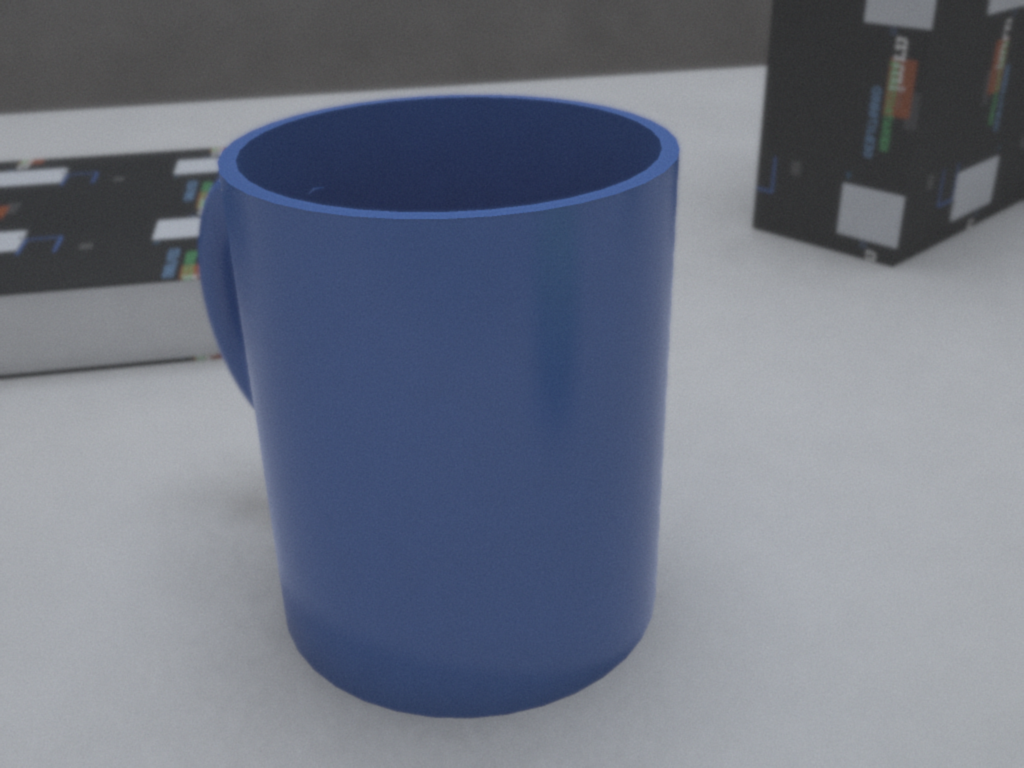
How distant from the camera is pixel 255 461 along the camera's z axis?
0.881 feet

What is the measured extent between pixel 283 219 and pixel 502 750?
9.7 cm

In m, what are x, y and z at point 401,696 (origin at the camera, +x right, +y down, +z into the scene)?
(-0.020, 0.056, 0.189)

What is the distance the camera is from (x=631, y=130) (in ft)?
0.64

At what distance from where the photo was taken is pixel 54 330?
309 millimetres

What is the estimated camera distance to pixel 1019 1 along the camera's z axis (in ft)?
1.23

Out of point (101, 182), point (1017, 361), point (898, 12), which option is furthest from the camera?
point (101, 182)

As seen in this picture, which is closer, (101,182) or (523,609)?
(523,609)

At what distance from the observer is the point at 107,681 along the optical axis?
0.20m

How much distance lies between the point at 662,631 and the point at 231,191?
11.6cm

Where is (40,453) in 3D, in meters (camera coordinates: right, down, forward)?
(-0.122, 0.018, 0.274)

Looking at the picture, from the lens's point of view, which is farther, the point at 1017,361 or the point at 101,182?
the point at 101,182

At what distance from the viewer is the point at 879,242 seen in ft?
1.23

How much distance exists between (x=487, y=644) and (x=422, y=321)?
6.1 cm

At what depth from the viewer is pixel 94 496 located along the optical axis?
256 millimetres

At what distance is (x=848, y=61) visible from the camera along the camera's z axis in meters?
0.36

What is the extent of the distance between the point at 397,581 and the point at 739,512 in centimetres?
9.8

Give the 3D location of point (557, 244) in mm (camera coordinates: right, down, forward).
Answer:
(7, -20, 152)

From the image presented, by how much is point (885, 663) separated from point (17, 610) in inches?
6.82

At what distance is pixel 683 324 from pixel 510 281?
0.632ft

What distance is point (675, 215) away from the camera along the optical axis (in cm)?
17.8

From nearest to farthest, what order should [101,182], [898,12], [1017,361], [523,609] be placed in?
1. [523,609]
2. [1017,361]
3. [898,12]
4. [101,182]

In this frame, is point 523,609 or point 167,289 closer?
point 523,609
